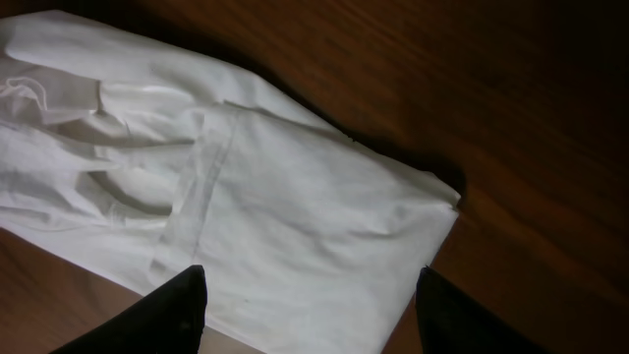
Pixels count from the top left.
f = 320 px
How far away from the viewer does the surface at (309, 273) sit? 25.6 centimeters
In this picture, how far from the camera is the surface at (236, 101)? 24.5 centimeters
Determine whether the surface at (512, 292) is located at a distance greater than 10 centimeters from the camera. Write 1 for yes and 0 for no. 1
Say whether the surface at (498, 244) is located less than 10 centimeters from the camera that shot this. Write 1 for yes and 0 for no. 0
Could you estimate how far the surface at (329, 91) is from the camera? 23.8 centimeters
